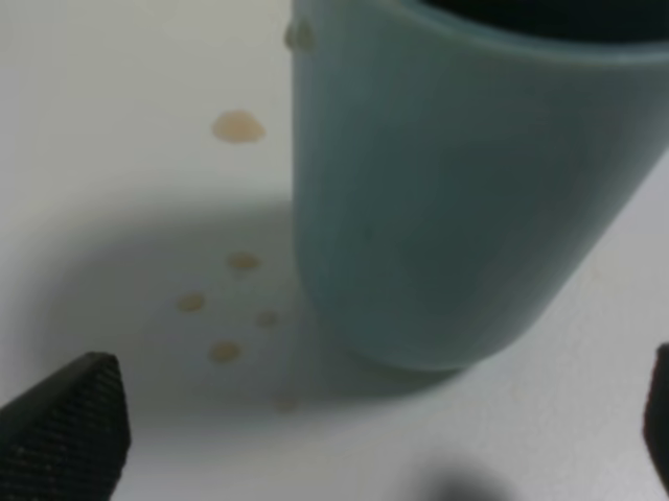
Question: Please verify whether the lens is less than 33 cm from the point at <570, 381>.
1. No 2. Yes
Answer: 2

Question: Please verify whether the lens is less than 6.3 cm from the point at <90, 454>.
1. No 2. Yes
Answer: 1

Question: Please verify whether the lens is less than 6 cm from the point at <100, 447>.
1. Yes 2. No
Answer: 2

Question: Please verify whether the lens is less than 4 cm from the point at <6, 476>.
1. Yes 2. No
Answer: 2

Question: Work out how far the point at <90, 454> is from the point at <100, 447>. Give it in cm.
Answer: 0.3 cm

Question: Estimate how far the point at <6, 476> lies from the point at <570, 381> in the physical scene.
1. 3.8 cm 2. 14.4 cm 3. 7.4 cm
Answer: 2

